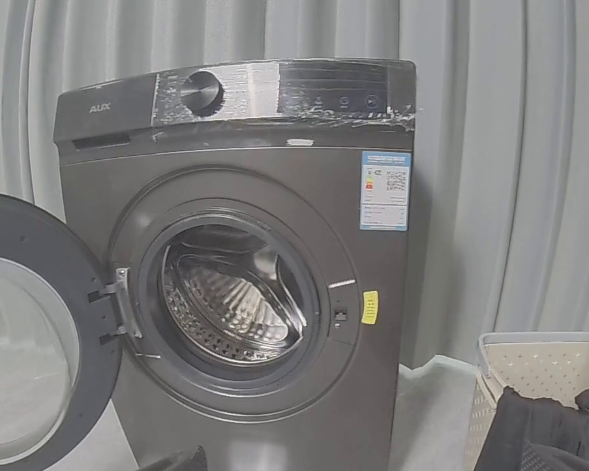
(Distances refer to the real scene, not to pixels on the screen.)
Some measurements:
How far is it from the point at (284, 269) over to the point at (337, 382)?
approximately 21.5 cm

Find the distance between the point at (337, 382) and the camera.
approximately 54.0 cm

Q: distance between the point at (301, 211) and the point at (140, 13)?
approximately 101.0 cm

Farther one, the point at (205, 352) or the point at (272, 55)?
the point at (272, 55)

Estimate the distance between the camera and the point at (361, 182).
approximately 46.6 cm

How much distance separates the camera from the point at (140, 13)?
approximately 99.9 cm

